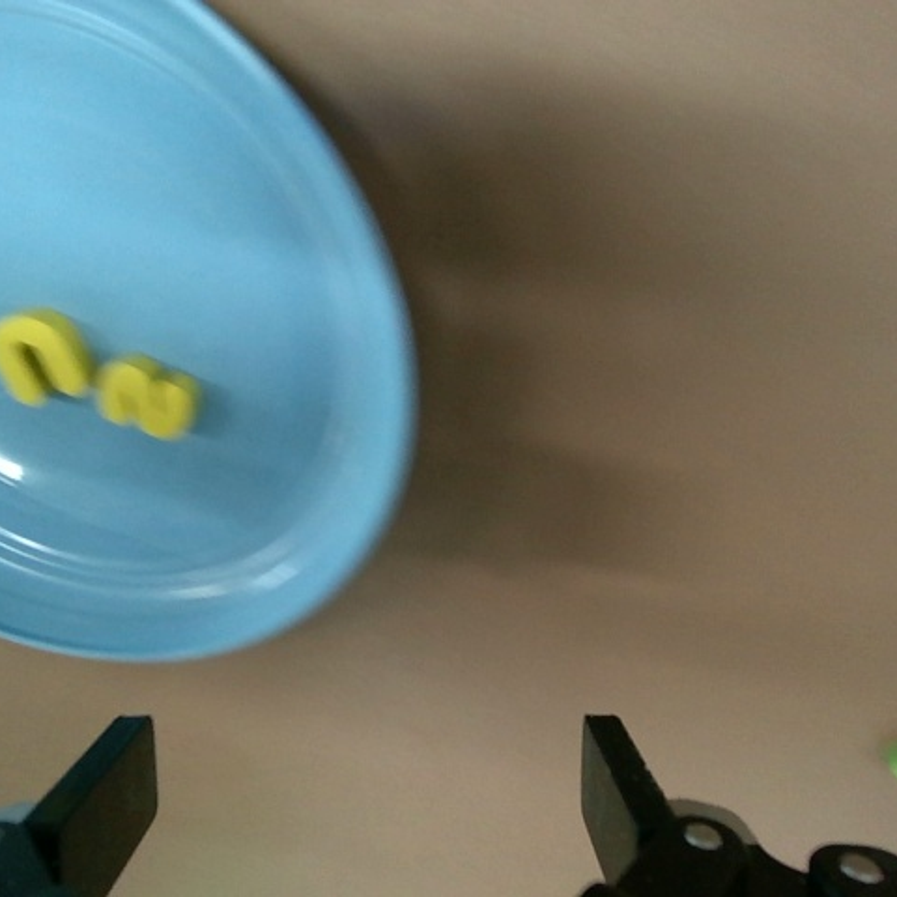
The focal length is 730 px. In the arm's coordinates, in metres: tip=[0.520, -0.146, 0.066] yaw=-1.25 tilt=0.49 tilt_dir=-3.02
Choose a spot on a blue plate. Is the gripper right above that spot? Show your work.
Blue plate: at (101, 163)
Going straight down, the gripper lands at: (407, 532)
Gap right in the image ≈ -0.071 m
Gap up in the image ≈ 0.108 m
Image right, in the arm's axes = (cos(yaw), sin(yaw)) = (cos(-1.25), sin(-1.25)) = (0.315, -0.949)
Image up, in the arm's axes = (-sin(yaw), cos(yaw)) = (0.949, 0.315)
Move = gap right × image right + gap up × image up = -0.071 × (0.315, -0.949) + 0.108 × (0.949, 0.315) = (0.080, 0.101) m
Target = tip + move = (0.520, -0.146) + (0.080, 0.101) = (0.600, -0.045) m
Length of the move = √(0.080² + 0.101²) = 0.129 m
Lined up (within 0.02 m)? 0.129 ≥ 0.02, so no
